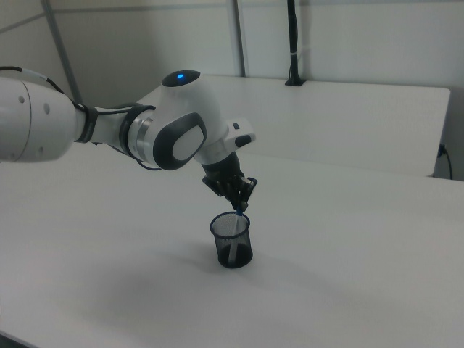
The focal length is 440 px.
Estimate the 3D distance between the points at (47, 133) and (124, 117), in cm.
23.4
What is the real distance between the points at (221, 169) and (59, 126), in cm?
36.5
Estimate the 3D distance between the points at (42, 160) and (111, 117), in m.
0.207
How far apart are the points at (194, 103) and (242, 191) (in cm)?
27.5
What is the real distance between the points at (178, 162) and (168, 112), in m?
0.085
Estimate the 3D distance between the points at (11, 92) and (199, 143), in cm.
31.9
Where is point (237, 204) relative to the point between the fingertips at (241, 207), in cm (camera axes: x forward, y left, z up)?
-0.2, 0.8, 0.7
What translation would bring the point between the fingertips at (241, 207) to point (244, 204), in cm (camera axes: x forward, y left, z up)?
-3.0, -0.7, 0.9
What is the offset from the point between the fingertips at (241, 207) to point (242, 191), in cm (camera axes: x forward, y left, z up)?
-3.9, -0.2, 3.8
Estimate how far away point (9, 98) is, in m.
0.536
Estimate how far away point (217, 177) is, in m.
0.888
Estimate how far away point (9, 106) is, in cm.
53.4
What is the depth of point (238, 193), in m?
0.945
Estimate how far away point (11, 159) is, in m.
0.570
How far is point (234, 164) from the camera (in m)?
0.887
